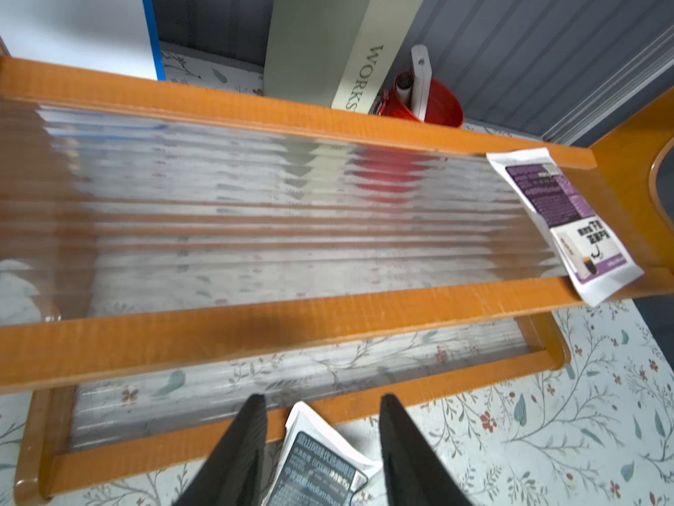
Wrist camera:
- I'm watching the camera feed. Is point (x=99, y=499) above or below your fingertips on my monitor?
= below
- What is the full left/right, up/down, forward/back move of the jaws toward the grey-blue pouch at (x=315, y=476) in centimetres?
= left 0.3, down 15.0 and forward 5.6
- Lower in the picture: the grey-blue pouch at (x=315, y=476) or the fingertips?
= the grey-blue pouch at (x=315, y=476)
